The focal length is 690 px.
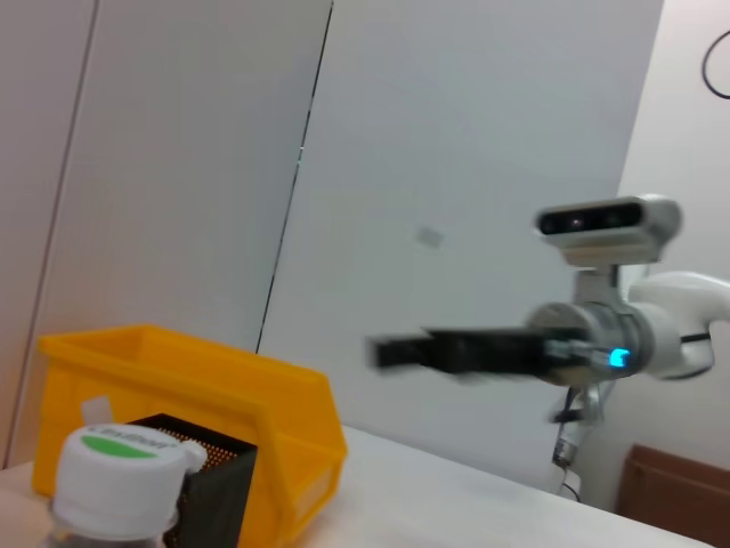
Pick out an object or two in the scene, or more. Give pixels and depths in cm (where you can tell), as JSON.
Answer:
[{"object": "pen holder", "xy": [216, 491], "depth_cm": 37.3}, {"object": "trash can", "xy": [228, 388]}]

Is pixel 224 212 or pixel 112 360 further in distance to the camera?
pixel 224 212

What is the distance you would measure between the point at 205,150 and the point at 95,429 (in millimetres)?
570

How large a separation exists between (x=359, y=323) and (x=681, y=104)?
78.58 inches

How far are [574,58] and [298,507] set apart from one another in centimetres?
60.4

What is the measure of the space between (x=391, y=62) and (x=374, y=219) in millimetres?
201

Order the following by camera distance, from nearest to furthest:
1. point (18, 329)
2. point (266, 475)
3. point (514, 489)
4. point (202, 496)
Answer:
point (202, 496) → point (266, 475) → point (18, 329) → point (514, 489)

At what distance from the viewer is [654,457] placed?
2.544 m

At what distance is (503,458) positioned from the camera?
0.849m

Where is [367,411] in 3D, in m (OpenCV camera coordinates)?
(0.013, 0.175, 0.904)

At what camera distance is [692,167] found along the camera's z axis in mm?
2420

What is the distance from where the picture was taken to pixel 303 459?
58.7 cm

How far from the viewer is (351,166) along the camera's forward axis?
91.1 centimetres

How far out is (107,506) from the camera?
6.73 inches

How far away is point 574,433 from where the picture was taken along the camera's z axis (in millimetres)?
2122

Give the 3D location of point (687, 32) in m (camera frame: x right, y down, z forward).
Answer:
(1.135, -0.843, 2.415)

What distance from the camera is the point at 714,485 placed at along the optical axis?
2.405 metres

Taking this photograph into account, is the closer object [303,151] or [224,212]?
[224,212]
